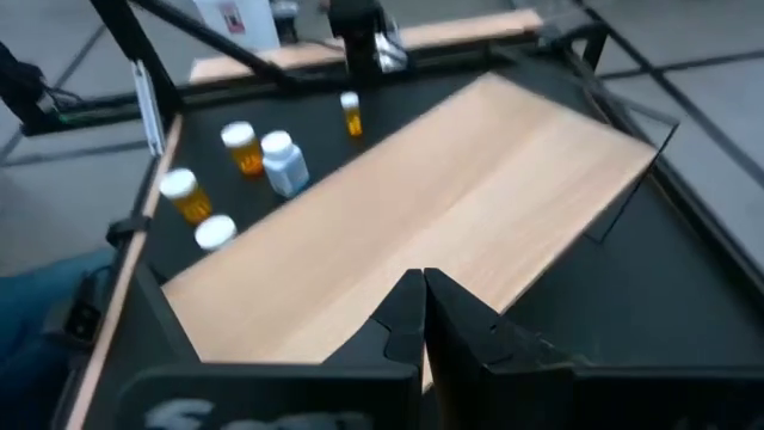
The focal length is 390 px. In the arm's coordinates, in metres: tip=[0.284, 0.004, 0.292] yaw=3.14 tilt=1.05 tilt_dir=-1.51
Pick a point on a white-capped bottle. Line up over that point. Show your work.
White-capped bottle: at (284, 166)
Spot straight below the gripper: below the image
Gap right in the image ≈ -0.171 m
Gap up in the image ≈ 0.323 m
Image right, in the arm's axes = (cos(yaw), sin(yaw)) = (cos(3.14), sin(3.14)) = (-1.000, 0.002)
Image up, in the arm's axes = (-sin(yaw), cos(yaw)) = (-0.002, -1.000)
Move = gap right × image right + gap up × image up = -0.171 × (-1.000, 0.002) + 0.323 × (-0.002, -1.000) = (0.170, -0.323) m
New position = tip + move = (0.284, 0.004) + (0.170, -0.323) = (0.454, -0.319) m
Distance to move = √(0.170² + (-0.323)²) = 0.365 m
Already lined up (within 0.02 m)? 0.365 ≥ 0.02, so no
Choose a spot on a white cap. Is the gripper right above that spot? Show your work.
White cap: at (216, 231)
Spot straight below the gripper: below the image
Gap right in the image ≈ -0.233 m
Gap up in the image ≈ 0.217 m
Image right, in the arm's axes = (cos(yaw), sin(yaw)) = (cos(3.14), sin(3.14)) = (-1.000, 0.002)
Image up, in the arm's axes = (-sin(yaw), cos(yaw)) = (-0.002, -1.000)
Move = gap right × image right + gap up × image up = -0.233 × (-1.000, 0.002) + 0.217 × (-0.002, -1.000) = (0.233, -0.217) m
New position = tip + move = (0.284, 0.004) + (0.233, -0.217) = (0.517, -0.213) m
Distance to move = √(0.233² + (-0.217)²) = 0.318 m
Lined up (within 0.02 m)? 0.318 ≥ 0.02, so no
